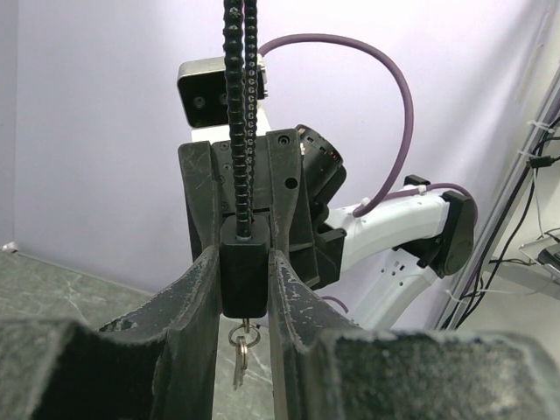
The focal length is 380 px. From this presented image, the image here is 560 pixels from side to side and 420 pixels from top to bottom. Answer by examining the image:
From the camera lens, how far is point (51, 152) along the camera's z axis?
2.662 ft

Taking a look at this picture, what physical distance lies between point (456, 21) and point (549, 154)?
288mm

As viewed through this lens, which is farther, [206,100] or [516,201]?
[516,201]

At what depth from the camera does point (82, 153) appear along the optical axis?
804 millimetres

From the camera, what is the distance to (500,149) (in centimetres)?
76.0

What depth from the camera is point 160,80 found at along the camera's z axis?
29.29 inches

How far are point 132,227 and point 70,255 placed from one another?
187 millimetres

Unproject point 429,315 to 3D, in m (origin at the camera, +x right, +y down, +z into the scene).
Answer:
(0.325, 0.231, 0.837)

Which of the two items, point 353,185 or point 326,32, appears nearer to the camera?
point 326,32

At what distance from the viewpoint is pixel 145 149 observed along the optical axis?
2.582 ft

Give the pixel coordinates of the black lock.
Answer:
(245, 293)

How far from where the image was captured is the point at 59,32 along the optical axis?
0.736 metres

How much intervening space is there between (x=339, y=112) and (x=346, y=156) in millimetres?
89

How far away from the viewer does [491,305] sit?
983mm

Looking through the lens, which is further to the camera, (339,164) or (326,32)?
(326,32)

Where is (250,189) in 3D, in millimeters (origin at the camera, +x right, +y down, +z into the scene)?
(-11, -7, 136)

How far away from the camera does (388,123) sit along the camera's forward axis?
2.493 feet

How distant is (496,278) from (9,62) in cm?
108.9
